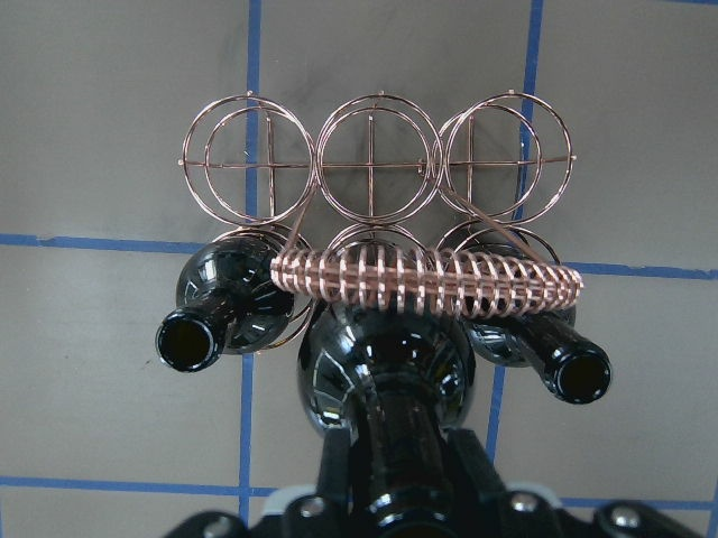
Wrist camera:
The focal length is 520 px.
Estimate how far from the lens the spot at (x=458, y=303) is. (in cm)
14.7 cm

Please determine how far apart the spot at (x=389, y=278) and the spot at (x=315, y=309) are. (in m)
0.080 m

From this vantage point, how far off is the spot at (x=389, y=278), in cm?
14.5 cm

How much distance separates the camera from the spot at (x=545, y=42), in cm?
44.2 cm

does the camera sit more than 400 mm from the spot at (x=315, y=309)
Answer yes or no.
No

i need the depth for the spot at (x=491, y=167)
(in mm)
459 mm

